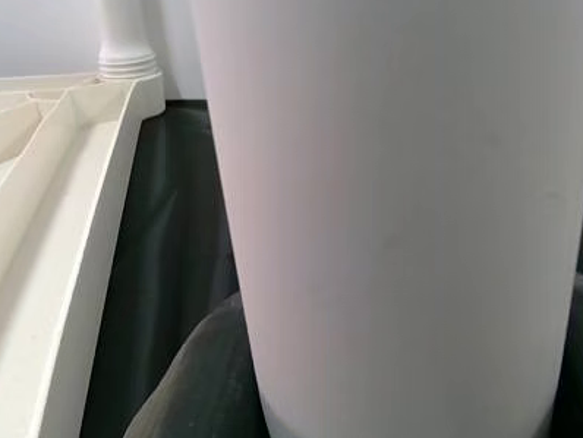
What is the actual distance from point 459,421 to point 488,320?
0.034ft

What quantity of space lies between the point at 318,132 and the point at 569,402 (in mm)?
38

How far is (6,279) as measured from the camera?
0.284 metres

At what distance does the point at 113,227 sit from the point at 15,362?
0.106 metres

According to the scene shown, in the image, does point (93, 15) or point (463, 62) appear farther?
point (93, 15)

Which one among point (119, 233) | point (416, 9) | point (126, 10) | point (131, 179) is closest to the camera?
point (416, 9)

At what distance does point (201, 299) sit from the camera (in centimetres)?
26.2

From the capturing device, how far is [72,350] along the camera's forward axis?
0.210 meters

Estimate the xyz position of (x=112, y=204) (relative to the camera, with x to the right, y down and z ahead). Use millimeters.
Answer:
(-98, -8, 336)

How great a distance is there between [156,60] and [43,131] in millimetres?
164

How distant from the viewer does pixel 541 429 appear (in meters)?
0.060

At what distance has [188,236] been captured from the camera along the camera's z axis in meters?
0.317

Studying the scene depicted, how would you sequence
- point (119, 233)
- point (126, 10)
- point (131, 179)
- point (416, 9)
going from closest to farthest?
point (416, 9) < point (119, 233) < point (131, 179) < point (126, 10)

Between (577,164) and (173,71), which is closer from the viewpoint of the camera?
(577,164)

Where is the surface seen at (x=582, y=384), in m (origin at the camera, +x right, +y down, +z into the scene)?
(0.030, 0.017, 0.058)

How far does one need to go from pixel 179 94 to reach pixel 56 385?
0.420 metres

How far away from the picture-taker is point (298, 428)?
0.060 m

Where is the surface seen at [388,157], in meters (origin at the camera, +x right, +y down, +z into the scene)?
(0.009, -0.006, 0.053)

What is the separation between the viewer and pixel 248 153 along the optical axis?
5.6 centimetres

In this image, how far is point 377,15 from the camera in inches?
2.08

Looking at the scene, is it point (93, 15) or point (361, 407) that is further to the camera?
point (93, 15)

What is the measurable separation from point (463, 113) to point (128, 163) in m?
0.379

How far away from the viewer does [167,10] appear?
0.543 metres
